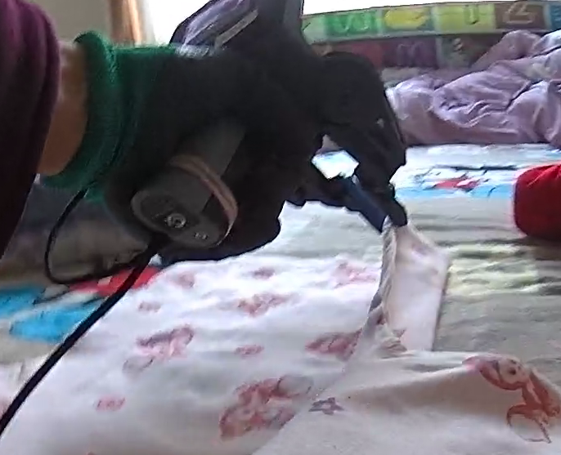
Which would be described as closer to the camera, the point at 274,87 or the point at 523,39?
the point at 274,87

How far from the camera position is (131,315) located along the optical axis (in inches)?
15.38

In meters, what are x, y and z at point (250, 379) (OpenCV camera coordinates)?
(-0.014, 0.073, 0.287)

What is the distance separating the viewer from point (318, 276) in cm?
45.0

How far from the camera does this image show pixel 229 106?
27.3cm

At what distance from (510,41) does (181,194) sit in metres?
1.614

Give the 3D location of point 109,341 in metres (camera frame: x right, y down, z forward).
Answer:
(-0.104, 0.068, 0.356)

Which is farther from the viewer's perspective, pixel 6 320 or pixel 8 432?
pixel 6 320

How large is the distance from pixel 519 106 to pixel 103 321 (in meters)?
1.318

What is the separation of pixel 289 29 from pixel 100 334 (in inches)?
8.44

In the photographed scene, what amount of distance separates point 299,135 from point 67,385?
17.6cm

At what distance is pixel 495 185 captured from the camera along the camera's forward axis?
0.819m

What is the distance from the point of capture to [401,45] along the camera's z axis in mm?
1786

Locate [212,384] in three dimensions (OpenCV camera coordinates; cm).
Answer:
(-3.3, 7.5, 28.6)

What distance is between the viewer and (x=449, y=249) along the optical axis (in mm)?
499

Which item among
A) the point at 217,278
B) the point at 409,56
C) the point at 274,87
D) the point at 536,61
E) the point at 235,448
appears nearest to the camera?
the point at 235,448

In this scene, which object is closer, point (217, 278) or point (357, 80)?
point (357, 80)

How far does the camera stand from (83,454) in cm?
23.3

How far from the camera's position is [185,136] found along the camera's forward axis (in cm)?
25.8

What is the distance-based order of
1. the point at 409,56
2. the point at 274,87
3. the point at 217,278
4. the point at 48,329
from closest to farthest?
the point at 274,87
the point at 48,329
the point at 217,278
the point at 409,56

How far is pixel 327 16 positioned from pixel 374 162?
1.604 metres

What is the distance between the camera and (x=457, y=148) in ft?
4.486

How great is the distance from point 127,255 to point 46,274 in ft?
0.285
